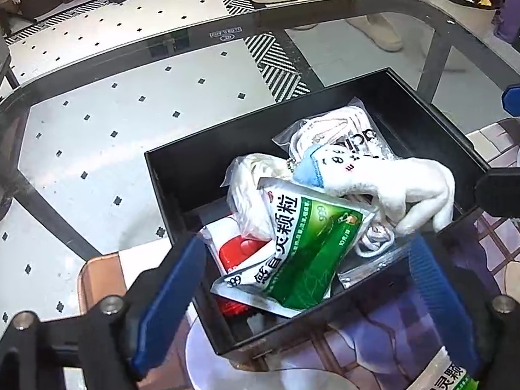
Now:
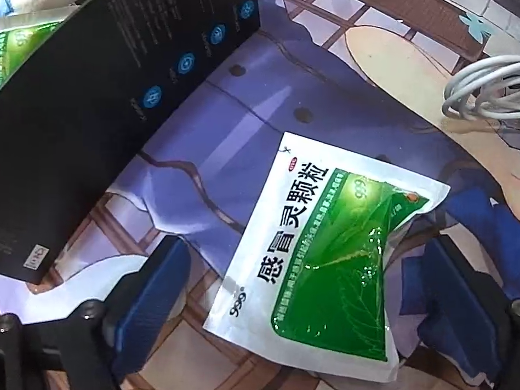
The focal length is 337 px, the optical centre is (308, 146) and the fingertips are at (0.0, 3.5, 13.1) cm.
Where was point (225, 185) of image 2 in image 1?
[408, 352]
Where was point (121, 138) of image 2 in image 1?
[348, 301]
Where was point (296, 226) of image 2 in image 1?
out of view
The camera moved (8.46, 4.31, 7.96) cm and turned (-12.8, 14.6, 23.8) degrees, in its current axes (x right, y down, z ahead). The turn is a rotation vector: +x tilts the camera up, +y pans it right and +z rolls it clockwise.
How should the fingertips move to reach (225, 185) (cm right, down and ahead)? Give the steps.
In image 1: (408, 352)
Lens distortion: too large to triangulate
Depth ≈ 13.1 cm
Right of the camera = (x - centre x) · depth / focal length = (225 - 308) · 13.1 / 337 = -3.2 cm
Down from the camera = (y - centre y) · depth / focal length = (185 - 146) · 13.1 / 337 = 1.5 cm
From the fingertips = (right, down, depth) - fingertips = (-3.2, 1.5, 13.1) - (0.0, 3.5, 13.1) = (-3.2, -2.0, 0.0) cm
Would the fingertips close on that exact spot? maybe
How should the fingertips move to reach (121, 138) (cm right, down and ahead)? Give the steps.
In image 1: (348, 301)
Lens distortion: too large to triangulate
Depth ≈ 12.3 cm
Right of the camera ≈ -7.7 cm
Down from the camera ≈ -0.3 cm
From the fingertips = (right, down, depth) - fingertips = (-7.7, -0.3, 12.3) - (0.0, 3.5, 13.1) = (-7.7, -3.8, -0.8) cm
Would the fingertips close on that exact spot? no
